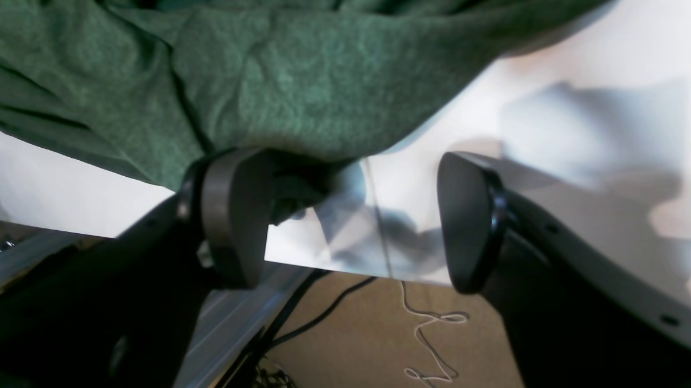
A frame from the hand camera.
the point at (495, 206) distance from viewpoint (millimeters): 72
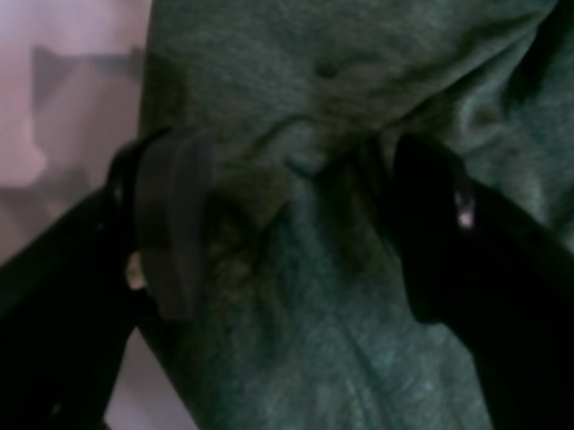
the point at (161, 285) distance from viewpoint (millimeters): 90
